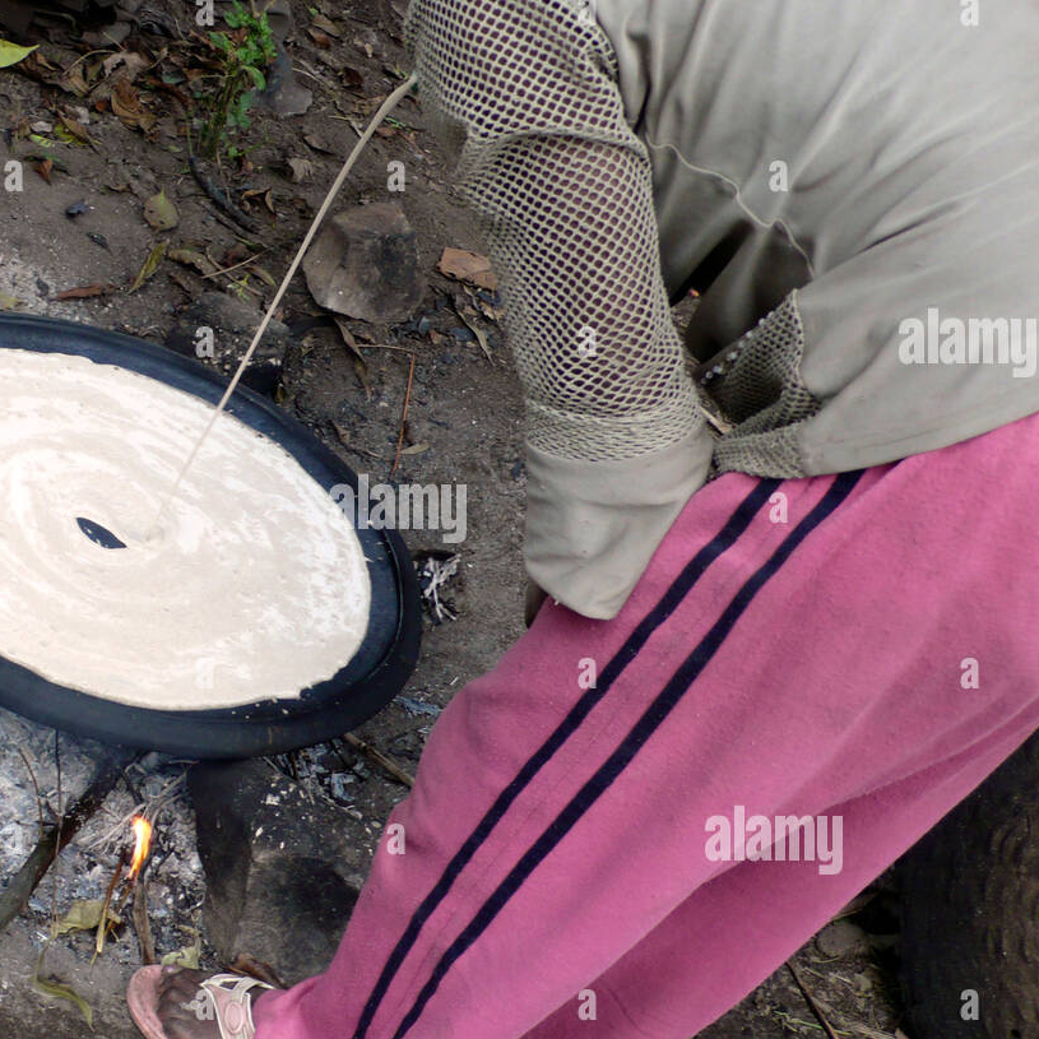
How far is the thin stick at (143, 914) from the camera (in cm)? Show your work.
Edge pixels: (135, 878), (149, 964)
Physical size: about 18.3 cm
Size in pixels = sqrt((149 - 135)^2 + (964 - 878)^2) = 87 px
Focal length: about 1140 px
Depth = focal length * physical size / size in pixels = 1140 * 18.3 / 87 = 239.8 cm
